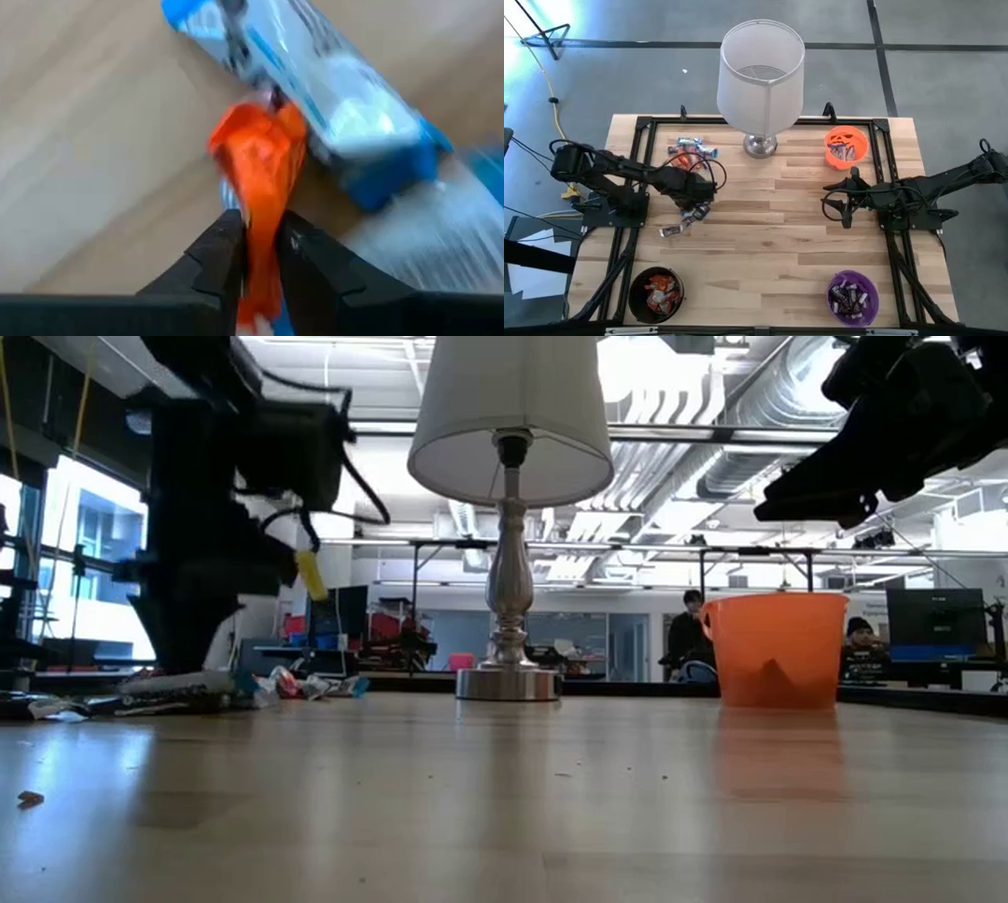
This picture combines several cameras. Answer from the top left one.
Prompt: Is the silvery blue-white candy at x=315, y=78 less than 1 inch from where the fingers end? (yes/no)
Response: No

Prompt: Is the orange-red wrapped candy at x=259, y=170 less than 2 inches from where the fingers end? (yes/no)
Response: Yes

